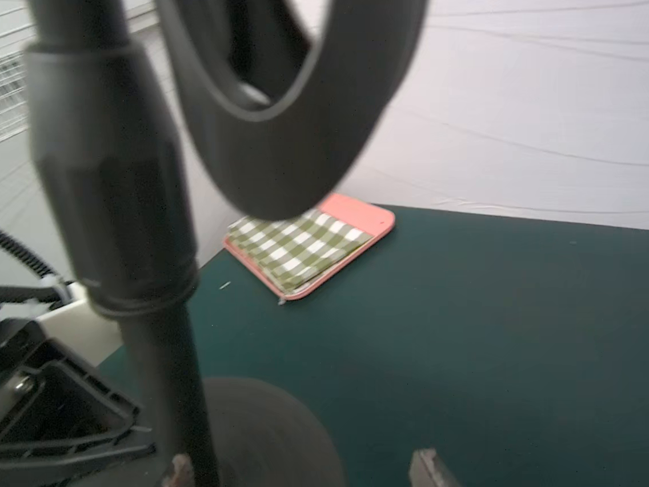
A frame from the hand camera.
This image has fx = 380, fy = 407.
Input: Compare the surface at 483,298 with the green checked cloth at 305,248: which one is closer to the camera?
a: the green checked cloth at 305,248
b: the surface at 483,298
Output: b
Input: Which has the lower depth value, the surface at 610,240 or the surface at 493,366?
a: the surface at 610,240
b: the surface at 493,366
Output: b
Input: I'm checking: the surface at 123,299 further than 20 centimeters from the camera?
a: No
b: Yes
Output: a
